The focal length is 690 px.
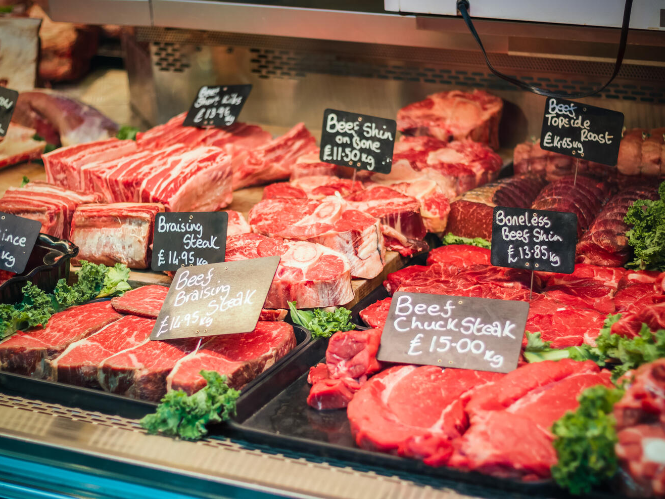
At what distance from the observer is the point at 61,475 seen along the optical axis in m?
2.21

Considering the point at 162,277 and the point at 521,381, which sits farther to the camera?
the point at 162,277

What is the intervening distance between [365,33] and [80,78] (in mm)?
3176

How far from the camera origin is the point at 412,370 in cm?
240

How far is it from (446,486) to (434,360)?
50 centimetres

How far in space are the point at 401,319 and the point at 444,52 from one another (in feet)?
8.11

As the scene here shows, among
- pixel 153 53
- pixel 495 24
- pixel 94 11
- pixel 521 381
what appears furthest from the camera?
pixel 153 53

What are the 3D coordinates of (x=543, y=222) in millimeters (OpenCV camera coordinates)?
(859, -109, 2792)

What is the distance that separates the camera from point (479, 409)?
2.10 m

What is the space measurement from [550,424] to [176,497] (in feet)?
3.74

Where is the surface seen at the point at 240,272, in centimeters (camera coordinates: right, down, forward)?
(-36, 9, 266)

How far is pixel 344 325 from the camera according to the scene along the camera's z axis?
2817mm

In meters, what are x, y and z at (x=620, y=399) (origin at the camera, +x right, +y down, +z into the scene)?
(0.79, 0.41, 1.90)

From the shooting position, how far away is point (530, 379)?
7.25 feet

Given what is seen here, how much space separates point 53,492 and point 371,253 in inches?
66.0

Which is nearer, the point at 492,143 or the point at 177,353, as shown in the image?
the point at 177,353

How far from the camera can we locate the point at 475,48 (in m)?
3.49

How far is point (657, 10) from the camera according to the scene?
2.69 meters

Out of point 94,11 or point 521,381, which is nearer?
point 521,381

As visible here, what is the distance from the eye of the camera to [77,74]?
225 inches

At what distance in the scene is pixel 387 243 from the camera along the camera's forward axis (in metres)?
3.49

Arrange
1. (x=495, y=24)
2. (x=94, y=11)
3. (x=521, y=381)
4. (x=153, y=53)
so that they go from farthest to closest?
(x=153, y=53), (x=94, y=11), (x=495, y=24), (x=521, y=381)

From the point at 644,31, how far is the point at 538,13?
423 millimetres
